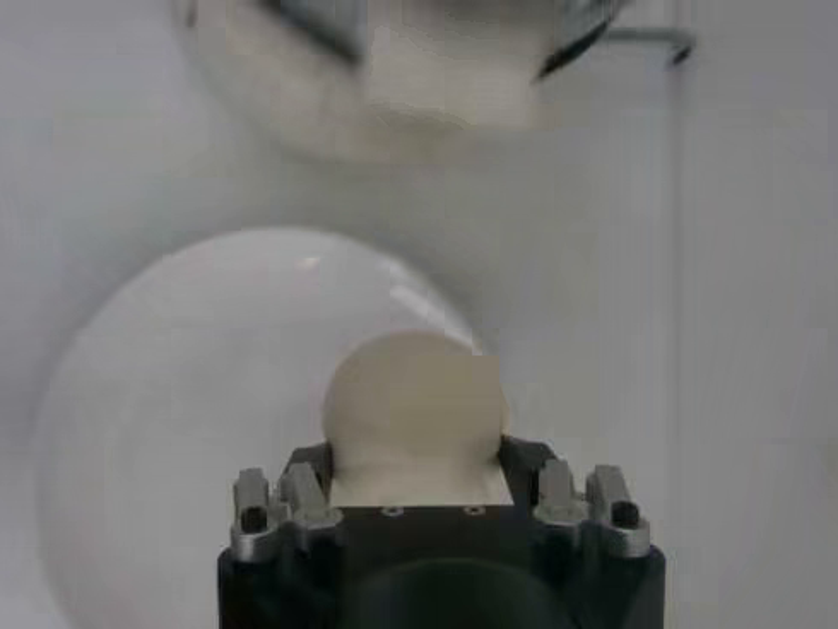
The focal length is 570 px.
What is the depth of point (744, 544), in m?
0.44
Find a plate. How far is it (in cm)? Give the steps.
Pixel: (153, 428)
Edges: (52, 584), (359, 246)
Size in pixels = sqrt((359 - 52)^2 + (584 - 246)^2) = 457 px
True size ≈ 28.3 cm
Depth = focal length * true size / size in pixels = 570 * 28.3 / 457 = 35.3 cm
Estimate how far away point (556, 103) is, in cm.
48.6
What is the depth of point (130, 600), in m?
0.35
